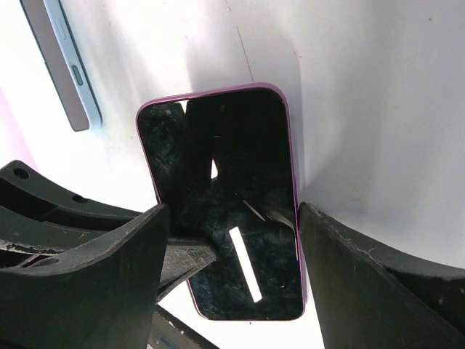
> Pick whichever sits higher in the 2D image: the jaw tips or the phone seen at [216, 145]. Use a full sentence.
In the 2D image, the phone seen at [216, 145] appears higher than the jaw tips.
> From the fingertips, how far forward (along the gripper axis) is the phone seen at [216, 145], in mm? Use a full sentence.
Depth-wise, along the approach, the phone seen at [216, 145] lies in front of the fingers by 17 mm.
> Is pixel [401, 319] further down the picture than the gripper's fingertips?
Yes.
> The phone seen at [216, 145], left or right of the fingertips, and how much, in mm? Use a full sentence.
The arm's lateral step to align the jaws with the phone seen at [216, 145] is 6 mm to the left.
